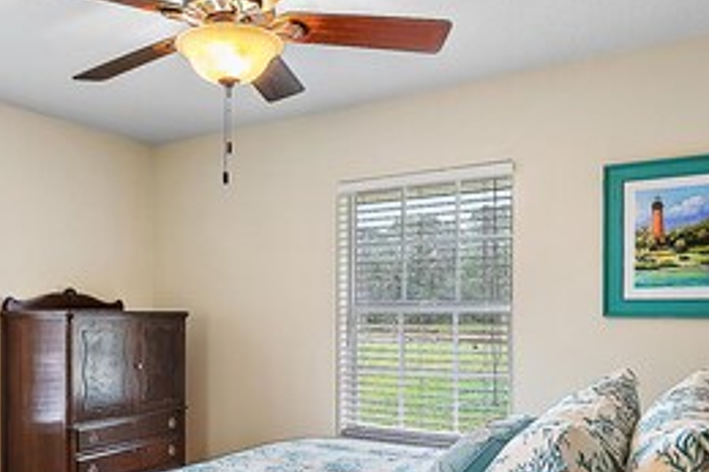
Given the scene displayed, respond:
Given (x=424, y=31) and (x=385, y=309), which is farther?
(x=385, y=309)

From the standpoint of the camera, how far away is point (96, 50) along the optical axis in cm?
320

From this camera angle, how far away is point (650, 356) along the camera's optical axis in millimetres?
3343

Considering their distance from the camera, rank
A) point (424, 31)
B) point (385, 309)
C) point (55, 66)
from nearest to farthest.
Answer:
point (424, 31)
point (55, 66)
point (385, 309)

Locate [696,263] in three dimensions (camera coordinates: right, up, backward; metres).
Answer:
(1.38, -0.15, -3.30)

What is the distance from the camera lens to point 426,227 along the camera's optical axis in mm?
3935

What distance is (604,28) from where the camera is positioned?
10.8 ft

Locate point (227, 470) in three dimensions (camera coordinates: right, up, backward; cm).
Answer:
(-46, -83, -245)

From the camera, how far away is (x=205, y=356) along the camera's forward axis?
4441 mm

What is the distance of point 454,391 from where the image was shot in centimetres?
375

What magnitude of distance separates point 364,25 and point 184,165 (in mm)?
2687

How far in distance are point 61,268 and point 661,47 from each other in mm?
3169

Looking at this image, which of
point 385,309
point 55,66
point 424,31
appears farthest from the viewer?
point 385,309

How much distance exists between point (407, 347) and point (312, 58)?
5.03ft

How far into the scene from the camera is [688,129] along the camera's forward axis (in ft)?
11.2

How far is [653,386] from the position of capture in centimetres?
335

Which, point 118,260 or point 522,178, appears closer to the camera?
point 522,178

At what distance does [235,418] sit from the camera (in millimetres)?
4291

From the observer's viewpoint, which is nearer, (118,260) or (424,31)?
(424,31)

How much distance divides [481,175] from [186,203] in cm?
190

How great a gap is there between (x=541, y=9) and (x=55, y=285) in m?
2.81

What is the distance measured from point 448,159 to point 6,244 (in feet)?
7.77

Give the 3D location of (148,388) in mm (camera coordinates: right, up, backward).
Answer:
(-1175, -866, -3904)
